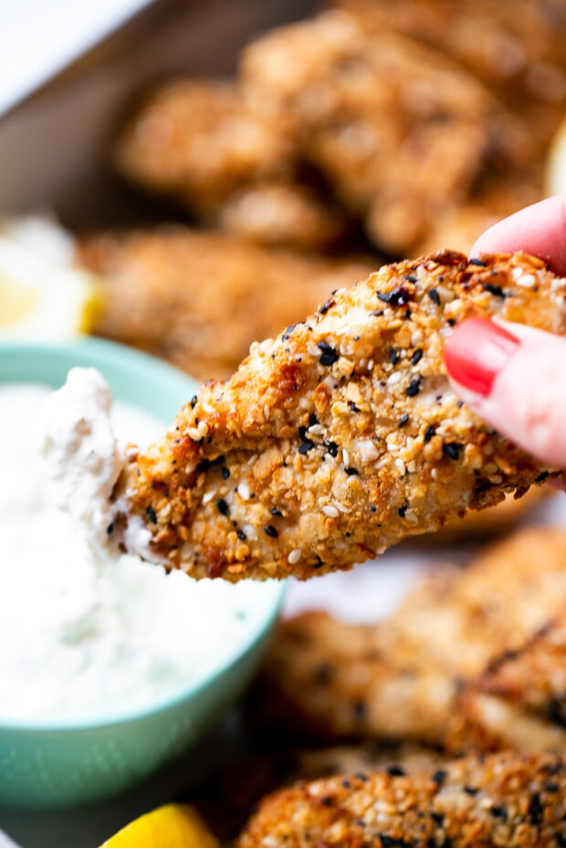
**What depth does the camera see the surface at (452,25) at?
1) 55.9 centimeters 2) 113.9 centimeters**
1

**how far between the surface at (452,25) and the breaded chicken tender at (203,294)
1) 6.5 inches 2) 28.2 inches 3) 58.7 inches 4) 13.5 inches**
1

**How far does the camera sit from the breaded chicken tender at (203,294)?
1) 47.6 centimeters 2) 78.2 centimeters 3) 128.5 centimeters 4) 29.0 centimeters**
1

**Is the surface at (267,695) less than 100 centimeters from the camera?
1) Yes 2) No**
1

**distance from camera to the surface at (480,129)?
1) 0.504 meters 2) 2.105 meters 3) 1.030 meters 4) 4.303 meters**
1

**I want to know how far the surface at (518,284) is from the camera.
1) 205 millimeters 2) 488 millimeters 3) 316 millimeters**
3

